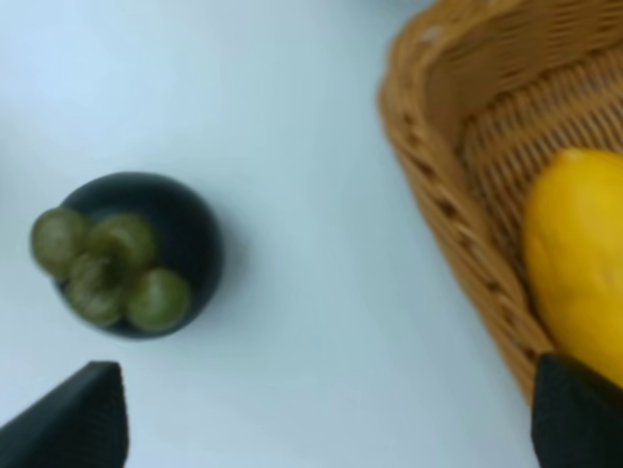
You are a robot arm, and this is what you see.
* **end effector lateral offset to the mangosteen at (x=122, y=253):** left 6.9 cm
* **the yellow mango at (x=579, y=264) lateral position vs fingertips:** right 9.2 cm
